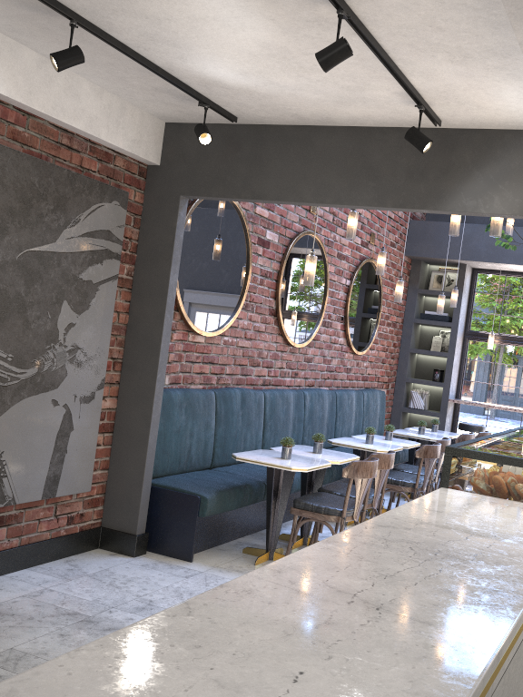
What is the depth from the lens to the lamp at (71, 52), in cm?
378.1
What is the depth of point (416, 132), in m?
4.343
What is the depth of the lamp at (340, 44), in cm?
328.1
